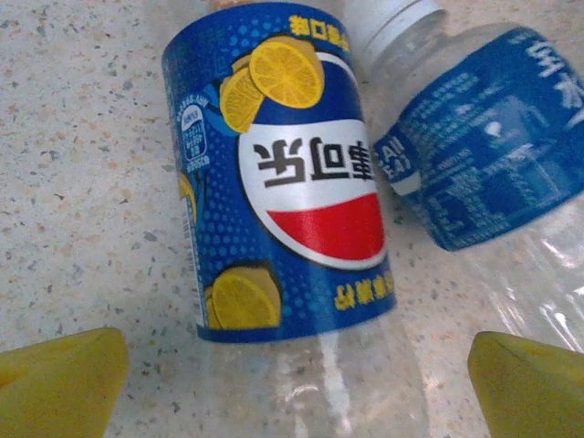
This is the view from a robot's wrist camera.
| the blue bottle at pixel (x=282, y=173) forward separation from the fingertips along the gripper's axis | 0.7 centimetres. |
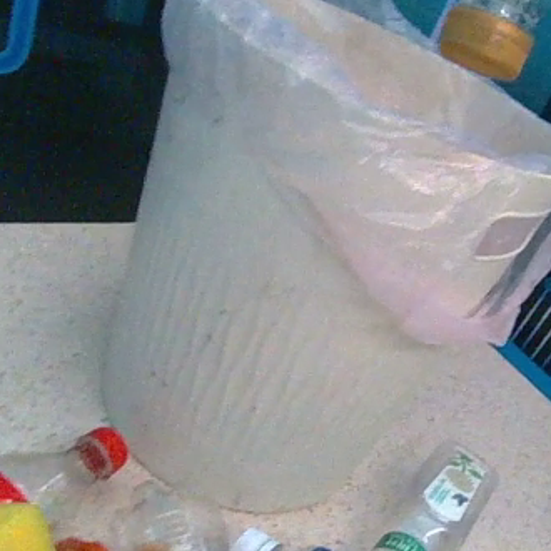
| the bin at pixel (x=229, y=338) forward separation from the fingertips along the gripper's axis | 25.9 centimetres. |
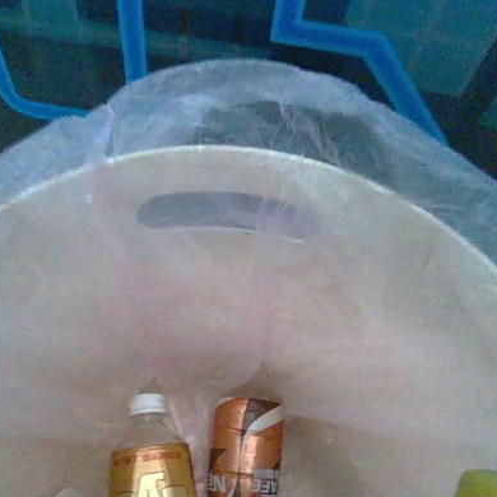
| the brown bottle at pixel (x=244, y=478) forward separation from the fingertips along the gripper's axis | 22.0 centimetres. |
